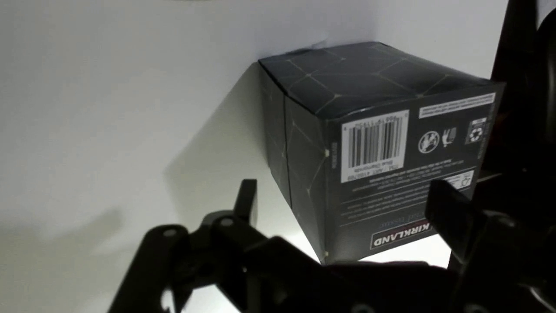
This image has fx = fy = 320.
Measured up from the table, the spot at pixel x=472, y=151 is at 12.7 centimetres.
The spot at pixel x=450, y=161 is 12.7 centimetres above the table.
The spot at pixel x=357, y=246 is 12.7 centimetres above the table.
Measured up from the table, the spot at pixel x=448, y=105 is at 12.8 centimetres.
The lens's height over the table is 26.8 centimetres.
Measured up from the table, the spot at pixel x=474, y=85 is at 12.6 centimetres.
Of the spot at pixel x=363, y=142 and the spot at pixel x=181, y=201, the spot at pixel x=181, y=201 is lower.
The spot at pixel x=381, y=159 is 12.8 centimetres above the table.
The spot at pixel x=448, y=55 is 0.0 centimetres above the table.
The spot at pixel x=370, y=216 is 12.8 centimetres above the table.
